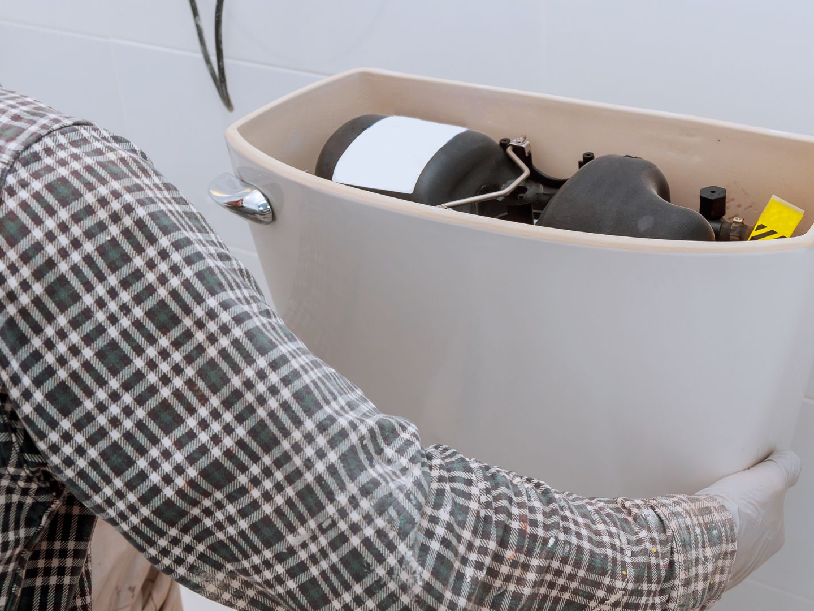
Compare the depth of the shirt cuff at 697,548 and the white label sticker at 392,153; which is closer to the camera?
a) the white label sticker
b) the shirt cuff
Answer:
b) the shirt cuff
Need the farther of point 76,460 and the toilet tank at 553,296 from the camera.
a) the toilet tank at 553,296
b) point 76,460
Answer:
a) the toilet tank at 553,296
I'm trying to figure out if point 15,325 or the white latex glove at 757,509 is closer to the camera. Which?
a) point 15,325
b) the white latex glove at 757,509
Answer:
a) point 15,325
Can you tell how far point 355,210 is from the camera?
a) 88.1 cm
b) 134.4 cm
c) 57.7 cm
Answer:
a) 88.1 cm
